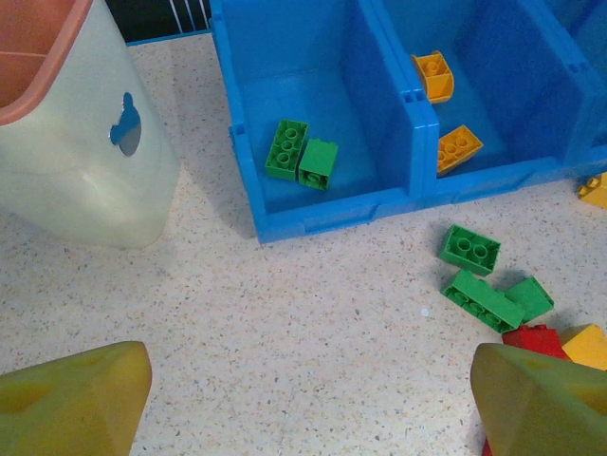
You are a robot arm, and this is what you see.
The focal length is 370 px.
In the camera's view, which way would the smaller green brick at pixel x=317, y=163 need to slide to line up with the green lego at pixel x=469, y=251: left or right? right
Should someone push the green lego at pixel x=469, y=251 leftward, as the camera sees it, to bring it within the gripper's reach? yes
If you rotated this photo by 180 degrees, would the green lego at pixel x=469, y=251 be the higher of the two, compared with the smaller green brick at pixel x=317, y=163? yes
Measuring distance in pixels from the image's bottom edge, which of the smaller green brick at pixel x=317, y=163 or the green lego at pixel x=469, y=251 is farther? the smaller green brick
